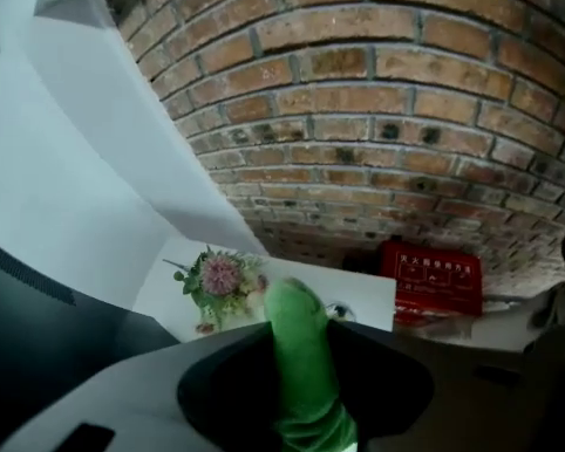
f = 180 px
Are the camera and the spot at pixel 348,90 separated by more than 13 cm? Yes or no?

Yes.

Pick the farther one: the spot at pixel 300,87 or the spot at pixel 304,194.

The spot at pixel 304,194.

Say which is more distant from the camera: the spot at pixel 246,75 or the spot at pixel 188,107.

The spot at pixel 188,107.

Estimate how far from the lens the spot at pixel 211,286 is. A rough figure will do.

27 cm.

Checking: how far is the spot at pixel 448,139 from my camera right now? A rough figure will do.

23 cm.

